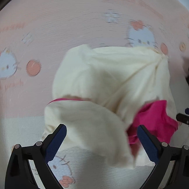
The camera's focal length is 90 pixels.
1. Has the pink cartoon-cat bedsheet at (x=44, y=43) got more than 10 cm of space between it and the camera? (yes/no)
yes
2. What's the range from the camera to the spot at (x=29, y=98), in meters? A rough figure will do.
~0.22 m
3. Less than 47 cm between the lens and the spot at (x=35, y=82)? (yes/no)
yes
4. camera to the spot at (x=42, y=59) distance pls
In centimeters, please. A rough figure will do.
~24 cm
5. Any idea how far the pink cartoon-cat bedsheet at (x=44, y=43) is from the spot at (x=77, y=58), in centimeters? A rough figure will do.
~14 cm
